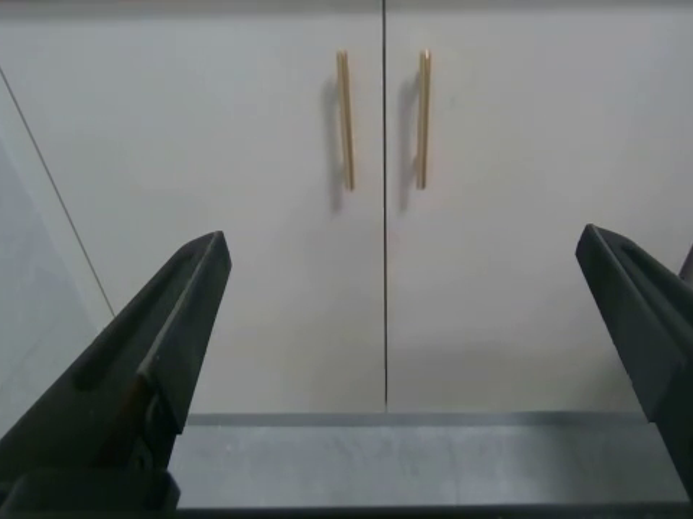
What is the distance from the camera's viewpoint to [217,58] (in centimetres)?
45.2

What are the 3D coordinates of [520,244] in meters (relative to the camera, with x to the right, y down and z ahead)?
(0.214, -0.019, 0.562)

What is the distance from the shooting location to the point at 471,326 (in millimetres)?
653

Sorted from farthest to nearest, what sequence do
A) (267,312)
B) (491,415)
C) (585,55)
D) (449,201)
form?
1. (491,415)
2. (267,312)
3. (449,201)
4. (585,55)

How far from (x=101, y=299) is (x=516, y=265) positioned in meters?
0.556

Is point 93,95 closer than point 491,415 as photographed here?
Yes

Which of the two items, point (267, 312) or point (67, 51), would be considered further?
point (267, 312)

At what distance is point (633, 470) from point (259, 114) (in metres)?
0.838

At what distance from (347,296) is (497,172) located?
0.253m

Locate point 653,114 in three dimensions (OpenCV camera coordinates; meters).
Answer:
(0.314, -0.149, 0.456)

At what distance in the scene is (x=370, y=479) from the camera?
80.5 centimetres

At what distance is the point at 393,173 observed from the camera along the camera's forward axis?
1.689 ft

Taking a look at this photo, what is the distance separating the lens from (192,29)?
0.437m

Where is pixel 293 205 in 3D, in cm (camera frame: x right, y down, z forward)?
(-6.1, -6.3, 54.8)

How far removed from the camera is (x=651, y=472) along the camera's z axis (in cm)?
76.9

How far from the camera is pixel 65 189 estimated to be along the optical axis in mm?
548

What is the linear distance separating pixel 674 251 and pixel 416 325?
0.343m

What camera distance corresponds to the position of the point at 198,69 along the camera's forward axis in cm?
45.9

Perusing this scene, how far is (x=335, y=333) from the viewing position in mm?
673

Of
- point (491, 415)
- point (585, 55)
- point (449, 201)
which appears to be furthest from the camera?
point (491, 415)

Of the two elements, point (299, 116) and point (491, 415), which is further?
point (491, 415)

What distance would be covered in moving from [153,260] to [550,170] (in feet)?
1.614

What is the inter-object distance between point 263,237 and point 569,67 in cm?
38.0
